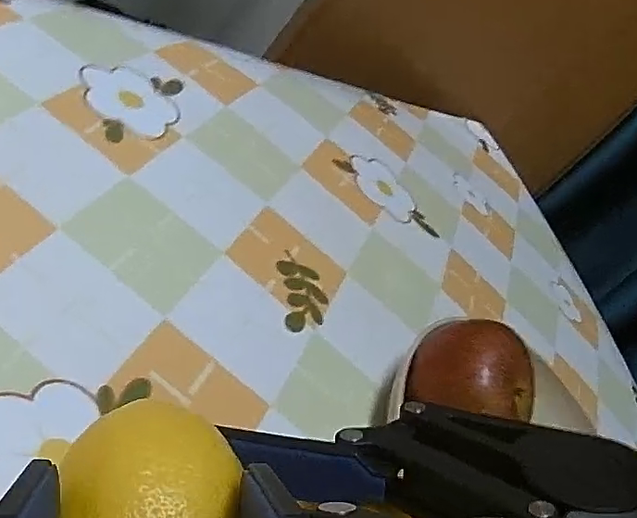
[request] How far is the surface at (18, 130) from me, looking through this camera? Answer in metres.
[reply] ~0.280 metres
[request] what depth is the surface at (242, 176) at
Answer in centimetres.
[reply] ~36.3 centimetres
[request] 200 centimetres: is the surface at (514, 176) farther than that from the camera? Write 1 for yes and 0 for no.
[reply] 0
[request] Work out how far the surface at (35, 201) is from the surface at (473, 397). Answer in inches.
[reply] ~7.7 inches
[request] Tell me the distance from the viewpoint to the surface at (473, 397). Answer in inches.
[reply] ~10.9 inches
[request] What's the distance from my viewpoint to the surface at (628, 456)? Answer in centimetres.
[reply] ~18.9 centimetres
